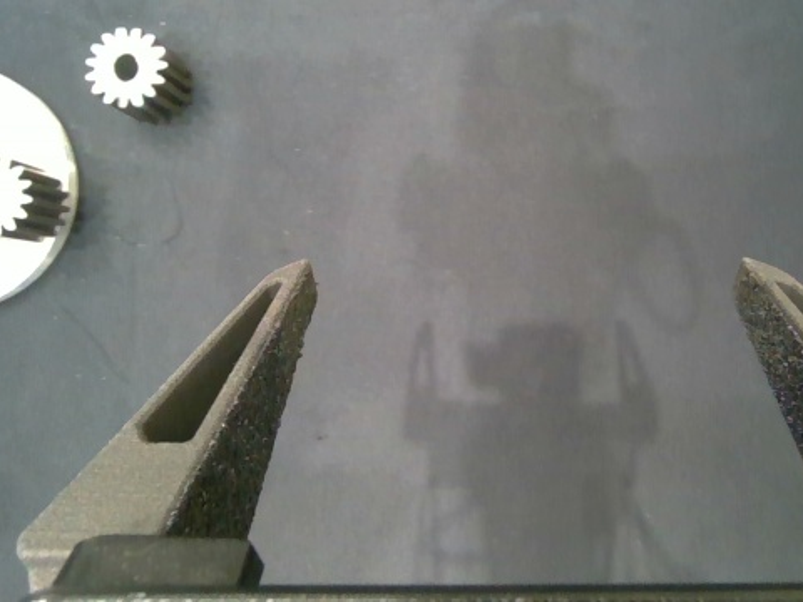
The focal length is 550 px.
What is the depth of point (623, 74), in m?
0.291
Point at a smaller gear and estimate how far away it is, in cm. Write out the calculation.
Position in the image: (131, 71)
Edge pixels: (113, 106), (163, 47)
Apparent size = sqrt((163 - 113)^2 + (106 - 47)^2) = 77 px
Actual size: about 4.1 cm
Depth = focal length * actual size / apparent size = 550 * 4.1 / 77 = 29.3 cm
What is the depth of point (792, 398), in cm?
10.2
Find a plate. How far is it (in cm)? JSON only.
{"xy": [0, 275], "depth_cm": 29.7}
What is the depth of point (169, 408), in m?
0.085
